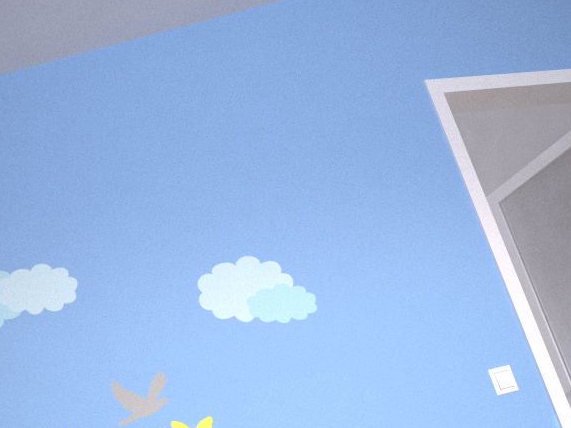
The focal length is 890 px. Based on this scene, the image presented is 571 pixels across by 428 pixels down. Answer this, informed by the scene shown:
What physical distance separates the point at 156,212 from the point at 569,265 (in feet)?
6.83

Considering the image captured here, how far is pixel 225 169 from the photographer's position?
8.60 feet

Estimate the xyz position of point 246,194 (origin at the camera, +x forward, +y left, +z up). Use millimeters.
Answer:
(2608, 115, 56)

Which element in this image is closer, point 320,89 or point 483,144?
point 320,89

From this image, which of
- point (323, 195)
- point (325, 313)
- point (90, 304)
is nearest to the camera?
point (90, 304)

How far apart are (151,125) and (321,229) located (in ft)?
1.92

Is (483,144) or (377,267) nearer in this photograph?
(377,267)

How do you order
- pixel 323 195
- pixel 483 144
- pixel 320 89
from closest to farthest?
pixel 323 195
pixel 320 89
pixel 483 144

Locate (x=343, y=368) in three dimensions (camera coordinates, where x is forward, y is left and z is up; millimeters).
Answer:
(2461, -163, -433)

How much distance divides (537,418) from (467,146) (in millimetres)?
2218

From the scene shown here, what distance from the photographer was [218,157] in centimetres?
263

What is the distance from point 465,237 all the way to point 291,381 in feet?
2.61

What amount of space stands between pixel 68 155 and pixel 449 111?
1290mm

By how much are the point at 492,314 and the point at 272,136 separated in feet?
2.85

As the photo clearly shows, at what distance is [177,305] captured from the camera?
2375mm

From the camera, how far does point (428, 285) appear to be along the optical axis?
106 inches

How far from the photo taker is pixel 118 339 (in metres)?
2.28

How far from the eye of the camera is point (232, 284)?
246 centimetres

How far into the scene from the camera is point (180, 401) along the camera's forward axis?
2.26 meters

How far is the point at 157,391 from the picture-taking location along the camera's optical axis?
2.25 metres

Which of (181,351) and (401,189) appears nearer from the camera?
(181,351)

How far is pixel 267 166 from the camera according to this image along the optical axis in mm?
2678

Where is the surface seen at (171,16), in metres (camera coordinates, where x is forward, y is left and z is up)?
(2.72, 0.34, 0.59)
